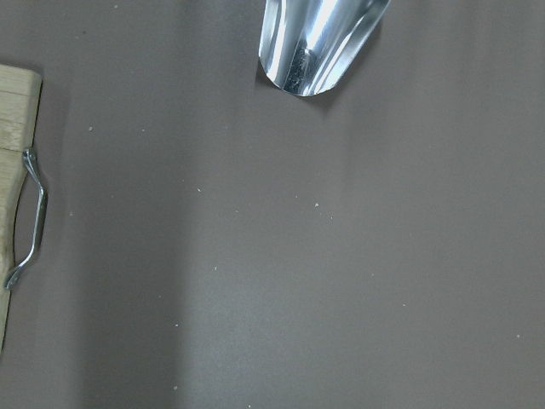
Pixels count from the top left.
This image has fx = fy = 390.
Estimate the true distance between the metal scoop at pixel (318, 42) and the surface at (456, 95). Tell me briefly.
~13.3 cm
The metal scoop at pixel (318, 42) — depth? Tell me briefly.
Depth: 31.9 cm.
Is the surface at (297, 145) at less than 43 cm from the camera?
yes
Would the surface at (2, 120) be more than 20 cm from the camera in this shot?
yes
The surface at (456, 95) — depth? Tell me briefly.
Depth: 34.8 cm.
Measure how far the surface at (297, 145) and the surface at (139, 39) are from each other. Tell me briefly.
Close to 15.9 cm.
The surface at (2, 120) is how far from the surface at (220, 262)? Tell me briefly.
Looks like 20.7 cm.
